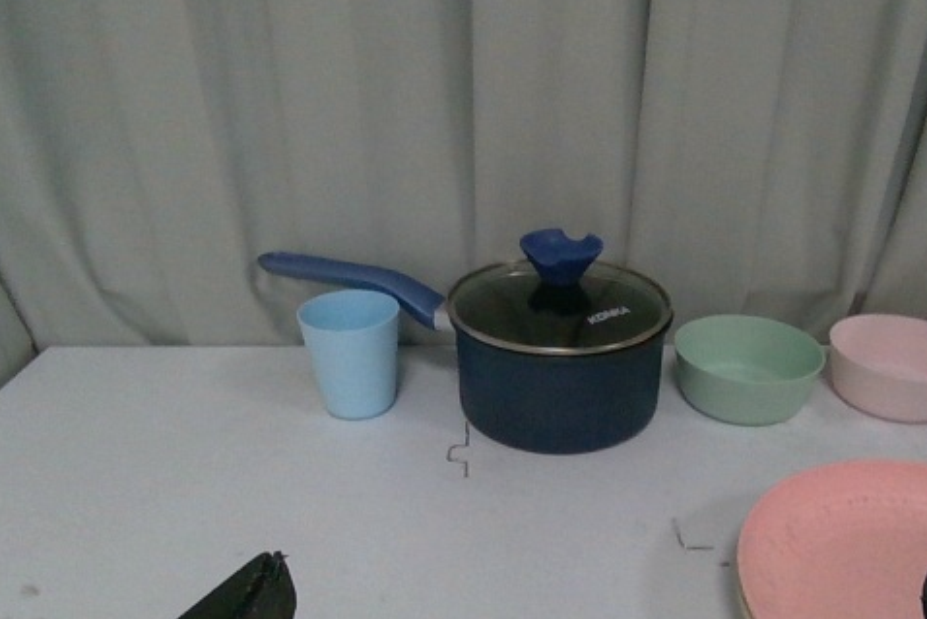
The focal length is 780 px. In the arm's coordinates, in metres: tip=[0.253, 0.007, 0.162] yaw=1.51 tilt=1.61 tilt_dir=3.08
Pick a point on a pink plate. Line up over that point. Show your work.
Pink plate: at (838, 550)
Spot straight below the gripper: below the image
Offset right in the image ≈ 0.188 m
Offset up in the image ≈ 0.285 m
Image right, in the arm's axes = (cos(yaw), sin(yaw)) = (cos(1.51), sin(1.51)) = (0.061, 0.998)
Image up, in the arm's axes = (-sin(yaw), cos(yaw)) = (-0.998, 0.061)
Move = offset right × image right + offset up × image up = 0.188 × (0.061, 0.998) + 0.285 × (-0.998, 0.061) = (-0.273, 0.205) m
New position = tip + move = (0.253, 0.007) + (-0.273, 0.205) = (-0.020, 0.212) m
Length of the move = √((-0.273)² + 0.205²) = 0.341 m
Already lined up (within 0.02 m)? 0.341 ≥ 0.02, so no
